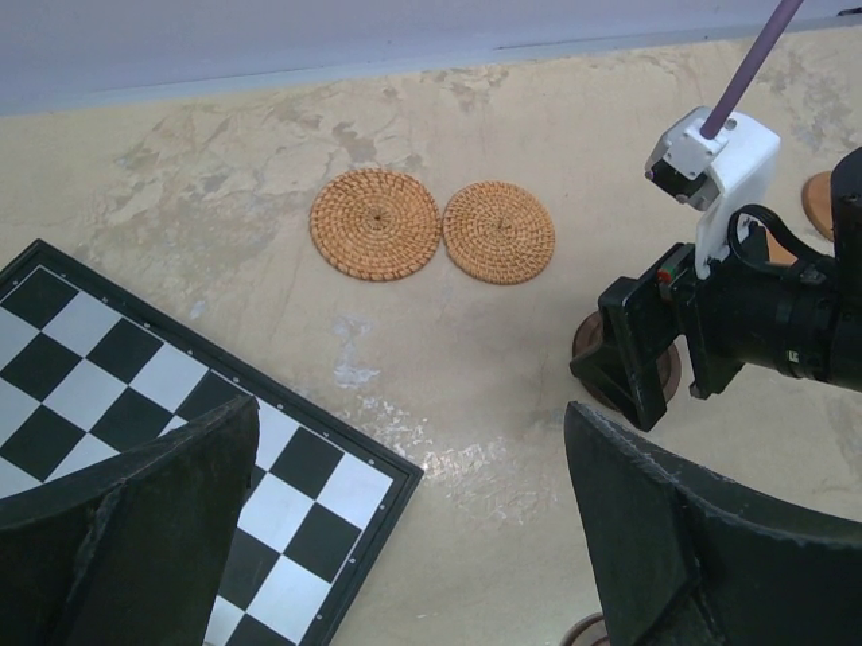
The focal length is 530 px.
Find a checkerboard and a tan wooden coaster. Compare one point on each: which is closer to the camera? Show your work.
Checkerboard: pixel (103, 376), depth ≈ 33.6 cm
Tan wooden coaster: pixel (499, 229), depth ≈ 44.4 cm
Depths: 33.6 < 44.4
Closer to the camera: checkerboard
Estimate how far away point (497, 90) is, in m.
0.512
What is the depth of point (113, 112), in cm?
43.9
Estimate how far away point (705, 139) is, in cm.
23.9
